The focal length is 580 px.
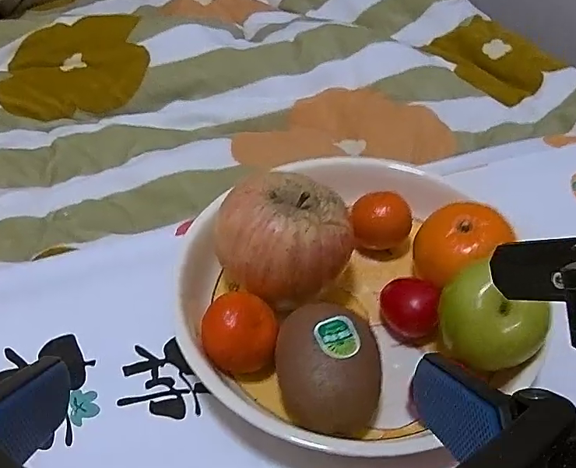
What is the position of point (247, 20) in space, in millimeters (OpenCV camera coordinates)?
(-69, -388, 1008)

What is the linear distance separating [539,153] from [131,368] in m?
0.351

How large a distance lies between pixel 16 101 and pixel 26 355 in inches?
25.01

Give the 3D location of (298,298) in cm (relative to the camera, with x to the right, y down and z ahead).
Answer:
(0.5, 3.1, 28.0)

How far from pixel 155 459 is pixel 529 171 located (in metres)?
0.330

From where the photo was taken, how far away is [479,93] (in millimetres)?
802

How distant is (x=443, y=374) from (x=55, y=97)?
2.654 feet

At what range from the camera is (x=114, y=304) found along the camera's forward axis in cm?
31.9

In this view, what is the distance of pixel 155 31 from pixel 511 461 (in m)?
0.870

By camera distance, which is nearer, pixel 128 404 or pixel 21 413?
pixel 21 413

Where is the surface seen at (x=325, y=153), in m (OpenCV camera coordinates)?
(0.046, -0.097, 0.703)

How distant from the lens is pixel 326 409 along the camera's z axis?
0.238 metres

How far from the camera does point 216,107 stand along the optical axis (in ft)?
2.544

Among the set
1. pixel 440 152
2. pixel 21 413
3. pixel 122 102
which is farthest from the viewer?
pixel 122 102

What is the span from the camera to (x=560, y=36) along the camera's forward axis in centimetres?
108.3

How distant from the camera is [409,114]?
29.69 inches

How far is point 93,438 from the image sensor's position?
25.6 cm

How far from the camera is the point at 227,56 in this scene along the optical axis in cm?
80.9

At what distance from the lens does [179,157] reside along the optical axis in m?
0.697

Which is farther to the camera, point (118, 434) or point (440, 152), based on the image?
point (440, 152)

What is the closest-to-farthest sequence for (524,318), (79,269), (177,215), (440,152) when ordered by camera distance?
(524,318) → (79,269) → (177,215) → (440,152)

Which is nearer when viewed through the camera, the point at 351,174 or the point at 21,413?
the point at 21,413

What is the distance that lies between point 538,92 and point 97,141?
0.637 metres
